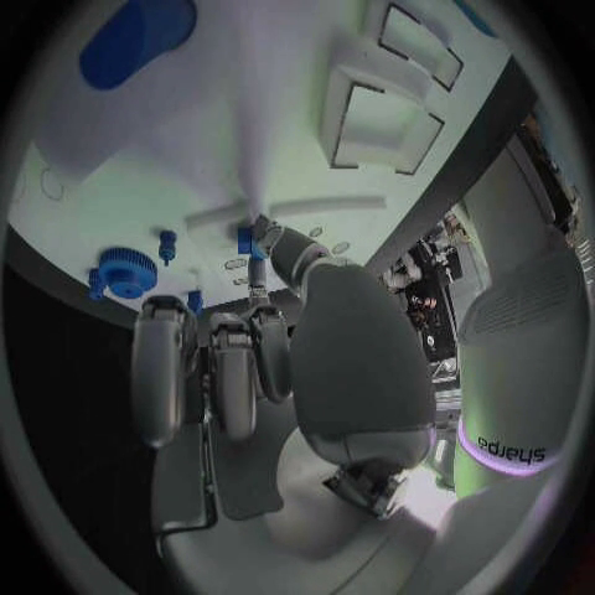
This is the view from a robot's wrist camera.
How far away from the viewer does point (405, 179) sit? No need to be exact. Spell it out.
twelve centimetres

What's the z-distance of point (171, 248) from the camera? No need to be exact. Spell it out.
eleven centimetres

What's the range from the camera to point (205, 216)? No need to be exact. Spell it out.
eleven centimetres

